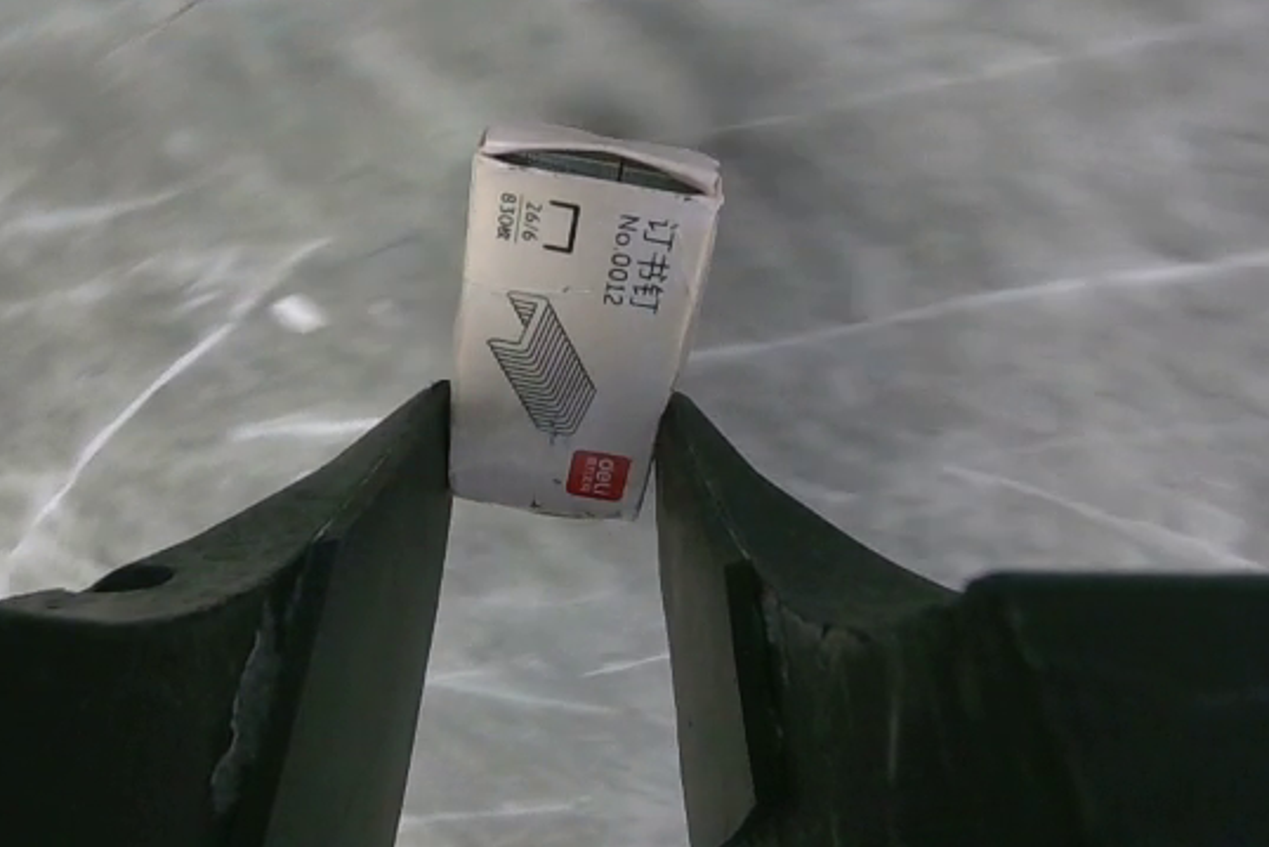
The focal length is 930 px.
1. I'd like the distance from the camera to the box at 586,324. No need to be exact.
13 cm
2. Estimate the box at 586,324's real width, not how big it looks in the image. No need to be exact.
3 cm
